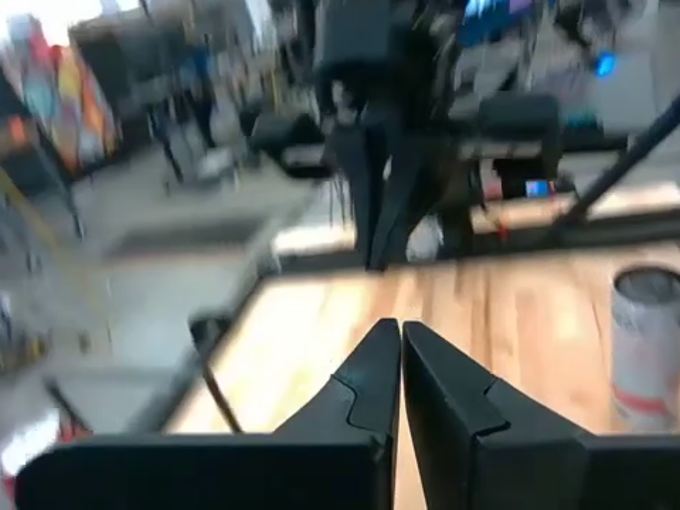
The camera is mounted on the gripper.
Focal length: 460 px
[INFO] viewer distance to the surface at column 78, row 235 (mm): 4277
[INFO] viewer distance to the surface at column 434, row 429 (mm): 75
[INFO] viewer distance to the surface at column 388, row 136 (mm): 270
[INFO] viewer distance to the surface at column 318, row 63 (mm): 237
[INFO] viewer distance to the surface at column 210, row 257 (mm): 3136
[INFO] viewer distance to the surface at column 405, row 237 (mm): 268
